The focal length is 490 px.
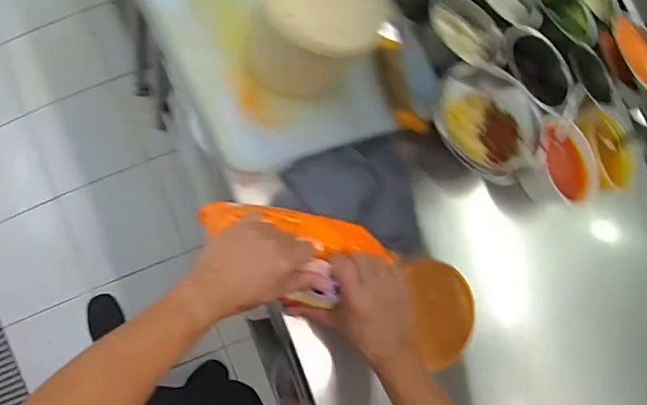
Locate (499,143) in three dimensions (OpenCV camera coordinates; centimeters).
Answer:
(24.4, -9.0, 64.2)

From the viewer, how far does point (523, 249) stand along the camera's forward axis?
6.174ft

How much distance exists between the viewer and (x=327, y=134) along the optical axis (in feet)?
2.121

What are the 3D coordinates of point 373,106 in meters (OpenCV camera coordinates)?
(0.074, -0.132, 0.666)

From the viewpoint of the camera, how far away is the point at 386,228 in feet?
2.031

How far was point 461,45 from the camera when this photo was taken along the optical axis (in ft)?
2.258

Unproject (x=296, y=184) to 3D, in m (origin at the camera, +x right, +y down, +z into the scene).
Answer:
(-0.034, -0.022, 0.621)

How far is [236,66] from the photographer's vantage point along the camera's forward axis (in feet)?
1.984

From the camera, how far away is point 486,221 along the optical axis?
1.848 meters

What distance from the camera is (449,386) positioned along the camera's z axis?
25.85 inches

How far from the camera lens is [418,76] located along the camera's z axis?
686mm

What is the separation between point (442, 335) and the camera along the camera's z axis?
64.2 cm
